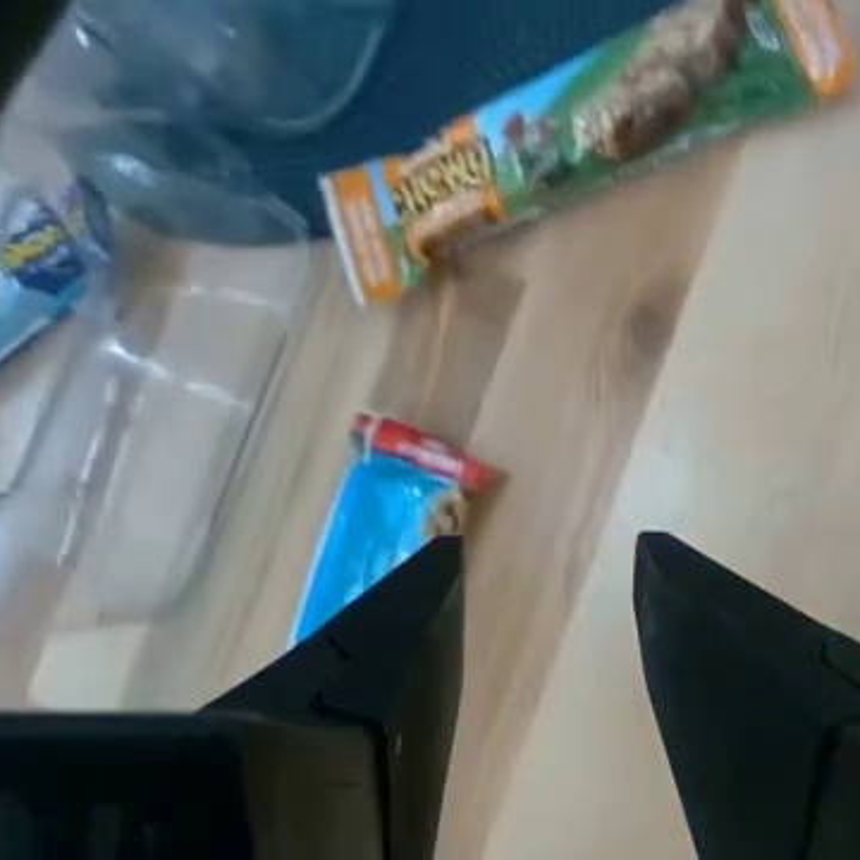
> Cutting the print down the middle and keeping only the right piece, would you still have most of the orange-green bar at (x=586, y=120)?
yes
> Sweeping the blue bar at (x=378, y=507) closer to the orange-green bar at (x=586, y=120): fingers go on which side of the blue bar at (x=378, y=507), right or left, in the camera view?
left
